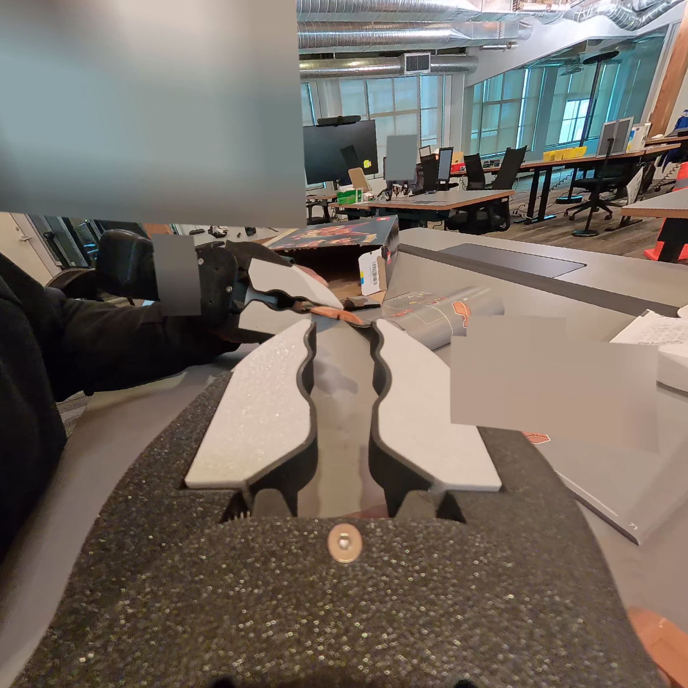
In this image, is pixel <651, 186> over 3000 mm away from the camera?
yep
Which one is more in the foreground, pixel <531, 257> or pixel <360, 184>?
pixel <531, 257>
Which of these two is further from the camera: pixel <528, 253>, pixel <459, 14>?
pixel <459, 14>
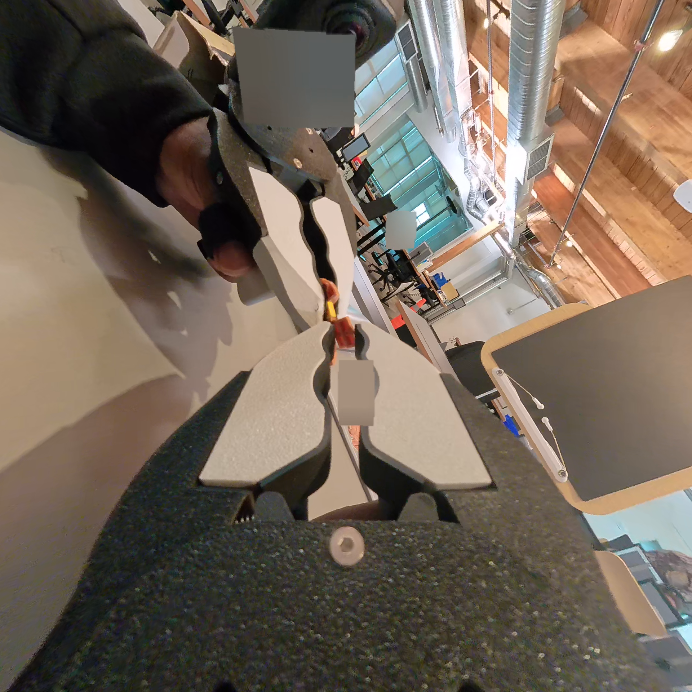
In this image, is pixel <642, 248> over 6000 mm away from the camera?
nope
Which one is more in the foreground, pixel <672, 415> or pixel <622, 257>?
pixel <672, 415>
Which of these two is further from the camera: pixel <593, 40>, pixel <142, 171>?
pixel <593, 40>
